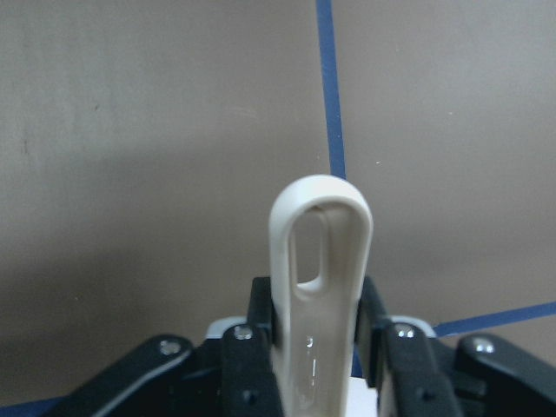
What is the direct line distance between the surface at (467, 118) and the surface at (9, 364)? Give it in cm. Round it.
32
Tell me how far it is between the surface at (538, 312) and the surface at (244, 114). Give it in cm. Round it.
25
Is the surface at (249, 273) set back farther from the camera than the surface at (538, 312)?
No
Camera-to-surface at (467, 118) range? Give it in cm. Round it.
27
Camera-to-surface at (244, 114) range? Give it in cm. Round it.
24
Compare the surface at (434, 137) with the surface at (86, 157): which one is closer to the camera?
surface at (86, 157)
Work out how far the surface at (9, 364) is from the camera's viewpoint. Give it in cm. Round it.
22
